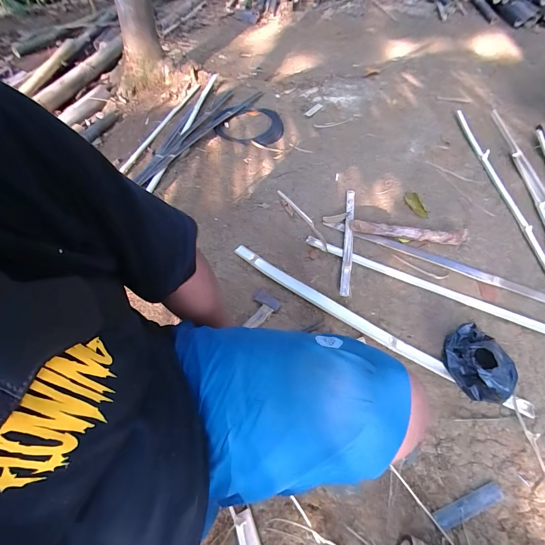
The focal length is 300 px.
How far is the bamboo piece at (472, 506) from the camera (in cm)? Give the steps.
Endpoints: (438, 523), (500, 488)
True size ≈ 15.4 cm
Apparent size = √((500 - 438)² + (523 - 488)²) = 71 px
Depth = focal length × true size / apparent size = 300 × 15.4 / 71 = 65.1 cm
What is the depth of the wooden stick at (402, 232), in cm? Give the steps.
Endpoints: (351, 228), (466, 238)
True size ≈ 40.6 cm
Apparent size = √((466 - 351)² + (238 - 228)²) = 115 px
Depth = focal length × true size / apparent size = 300 × 40.6 / 115 = 105.9 cm
